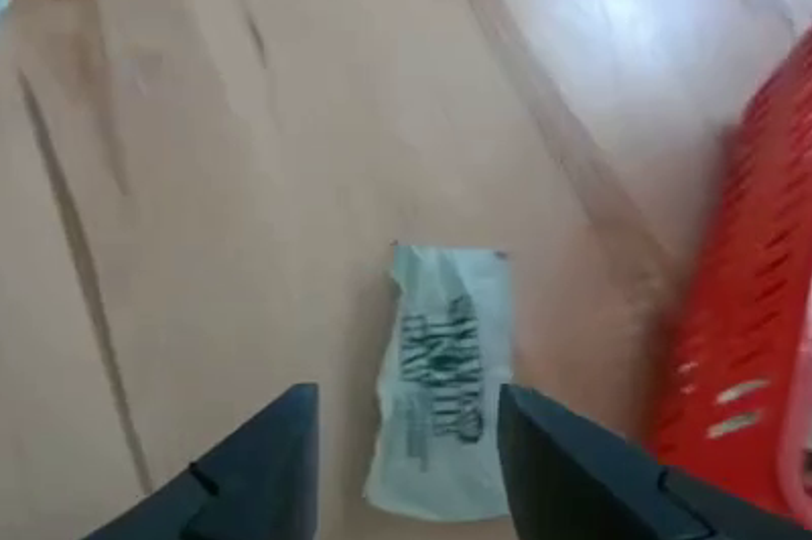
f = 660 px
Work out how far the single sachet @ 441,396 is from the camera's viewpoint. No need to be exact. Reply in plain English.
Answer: The single sachet @ 441,396 sits about 5 in away.
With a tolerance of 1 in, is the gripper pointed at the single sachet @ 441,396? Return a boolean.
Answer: True
